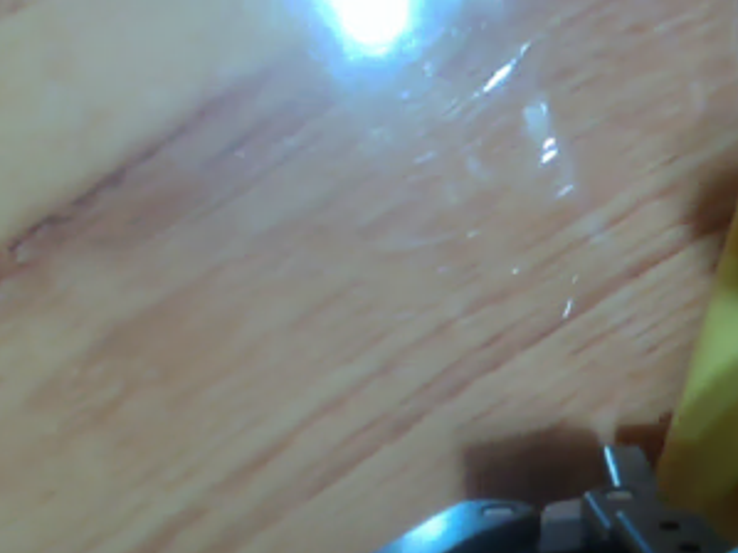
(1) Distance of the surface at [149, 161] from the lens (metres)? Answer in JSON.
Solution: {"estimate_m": 0.236}
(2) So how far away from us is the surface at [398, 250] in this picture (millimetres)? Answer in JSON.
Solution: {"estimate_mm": 232}
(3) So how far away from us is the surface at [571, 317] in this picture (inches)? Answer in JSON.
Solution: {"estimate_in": 9.0}
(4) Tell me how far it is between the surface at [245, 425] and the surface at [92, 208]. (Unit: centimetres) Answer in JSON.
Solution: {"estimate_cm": 5.5}
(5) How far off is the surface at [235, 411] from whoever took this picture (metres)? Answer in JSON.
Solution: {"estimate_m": 0.243}
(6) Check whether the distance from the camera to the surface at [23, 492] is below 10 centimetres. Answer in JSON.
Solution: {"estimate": false}
